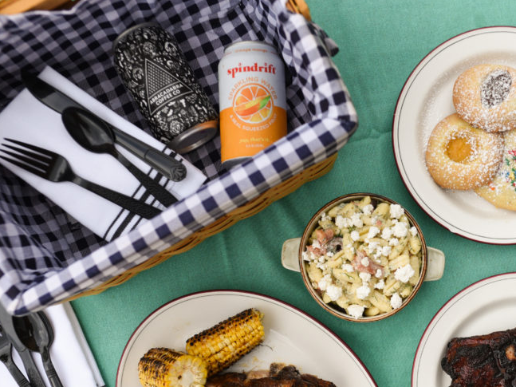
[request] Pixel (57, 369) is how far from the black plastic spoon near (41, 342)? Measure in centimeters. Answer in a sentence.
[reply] Pixel (57, 369) lies at a distance from the black plastic spoon near (41, 342) of about 3.4 cm.
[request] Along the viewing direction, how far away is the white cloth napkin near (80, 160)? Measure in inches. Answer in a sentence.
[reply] Measured from the camera, the white cloth napkin near (80, 160) is 25.0 in away.
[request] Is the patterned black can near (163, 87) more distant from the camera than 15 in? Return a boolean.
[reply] True
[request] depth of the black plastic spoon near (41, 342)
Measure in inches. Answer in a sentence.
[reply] The black plastic spoon near (41, 342) is at a depth of 28.3 in.
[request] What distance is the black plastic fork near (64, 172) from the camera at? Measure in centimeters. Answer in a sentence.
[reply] The range from the camera to the black plastic fork near (64, 172) is 63.2 cm.
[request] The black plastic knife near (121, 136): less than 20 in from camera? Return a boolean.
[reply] False
